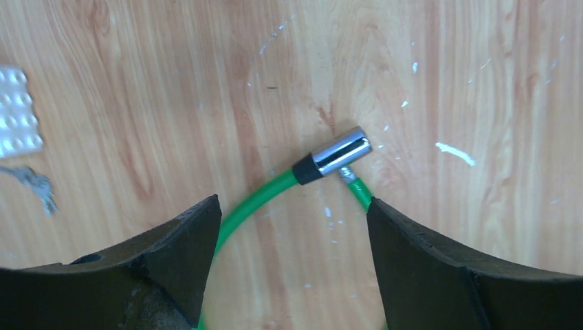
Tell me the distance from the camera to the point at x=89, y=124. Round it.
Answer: 23 centimeters
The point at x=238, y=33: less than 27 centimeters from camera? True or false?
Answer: True
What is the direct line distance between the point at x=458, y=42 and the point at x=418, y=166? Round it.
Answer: 9 centimeters
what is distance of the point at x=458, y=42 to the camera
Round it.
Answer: 20 centimeters
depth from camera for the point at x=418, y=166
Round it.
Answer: 23 centimeters
